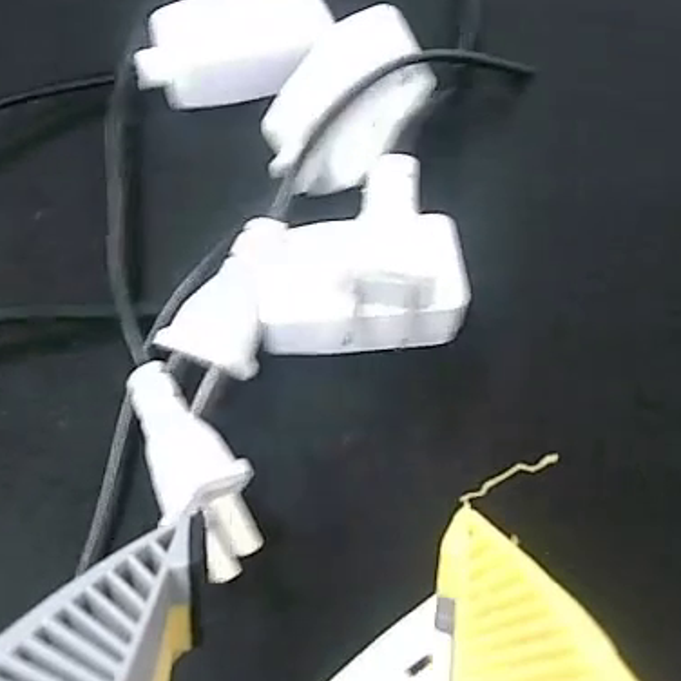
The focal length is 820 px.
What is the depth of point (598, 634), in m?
0.098
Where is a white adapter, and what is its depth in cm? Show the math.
Pixel: (229, 46)
Opposite edges: (136, 64), (330, 25)
Apparent span = sqrt((330 - 136)**2 + (64 - 25)**2) = 198 px
Real span ~ 5.7 cm
Depth = focal length * real span / apparent span = 820 * 5.7 / 198 = 23.6 cm
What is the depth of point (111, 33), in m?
0.259
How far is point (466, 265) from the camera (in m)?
0.229
